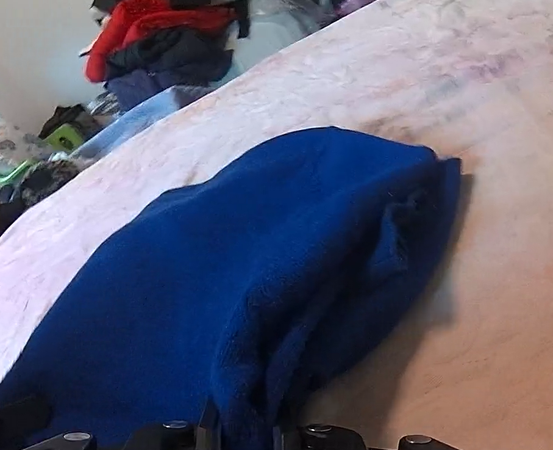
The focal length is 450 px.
- How far off is the surface at (229, 357) from whoever took this picture?
- 12.8 cm
- Compare the depth of the surface at (261, 374) and the surface at (458, 45); which is closer to the camera?
- The surface at (261, 374)
- Relative to the surface at (542, 346), how far back does the surface at (27, 424) sit?
- 3.9 cm
- Along the viewing direction, how far away is the surface at (510, 242)?
- 17.2 cm
- How far away does the surface at (496, 292) sit from the point where this was shot?
- 15.7 cm
